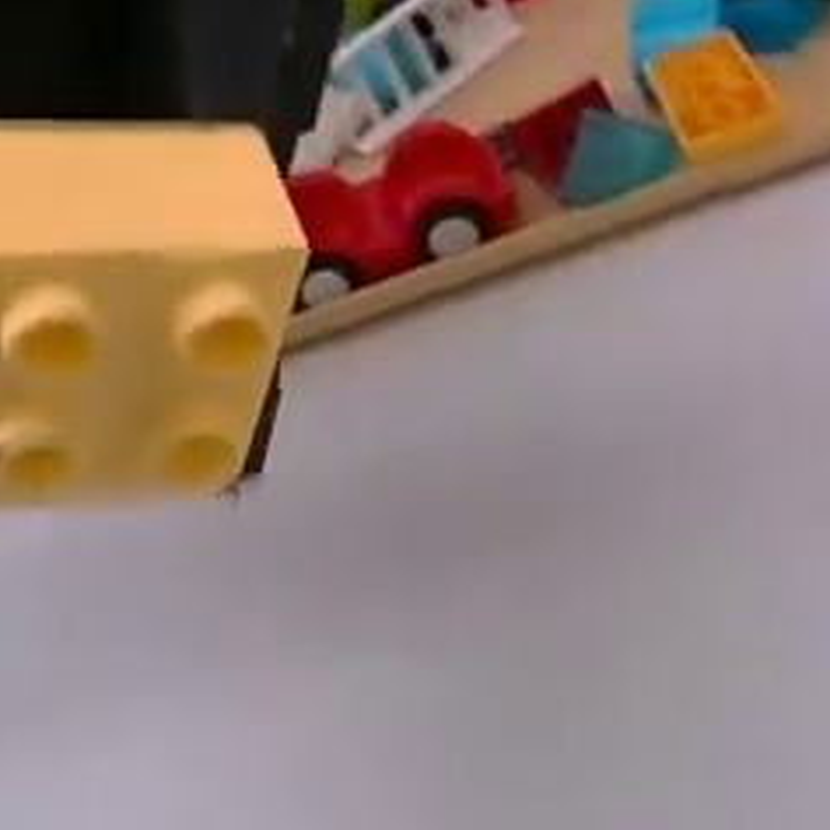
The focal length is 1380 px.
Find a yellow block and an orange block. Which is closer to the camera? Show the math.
Yellow block: at (113, 313), depth ≈ 12.4 cm
Orange block: at (719, 96), depth ≈ 44.9 cm
Depths: 12.4 < 44.9
Answer: yellow block
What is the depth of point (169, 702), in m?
0.377
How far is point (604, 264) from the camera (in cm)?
44.7
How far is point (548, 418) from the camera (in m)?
0.400
